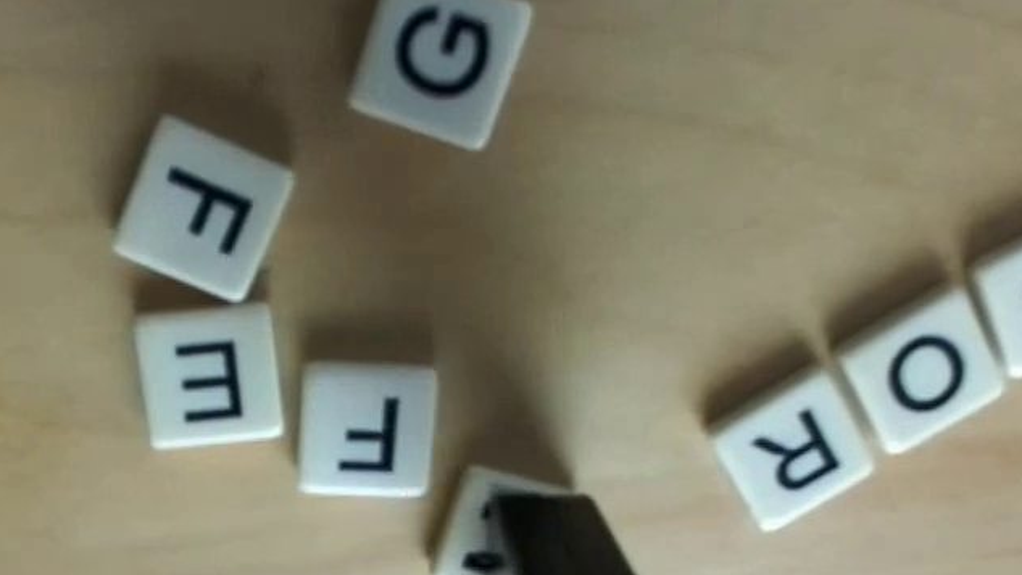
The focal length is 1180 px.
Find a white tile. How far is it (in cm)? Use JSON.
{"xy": [448, 33], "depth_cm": 14.6}
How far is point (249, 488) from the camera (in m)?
0.170
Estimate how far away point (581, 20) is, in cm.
15.1
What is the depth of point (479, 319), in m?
0.164
